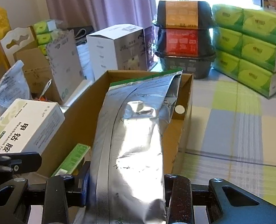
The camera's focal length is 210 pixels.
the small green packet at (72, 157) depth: 0.374 metres
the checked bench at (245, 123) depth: 0.494 metres
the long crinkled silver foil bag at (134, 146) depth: 0.106 metres
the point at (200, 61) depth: 0.651 metres
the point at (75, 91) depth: 1.436 metres
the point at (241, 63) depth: 0.620 metres
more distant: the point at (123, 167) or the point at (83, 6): The point at (83, 6)
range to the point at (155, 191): 0.089 metres
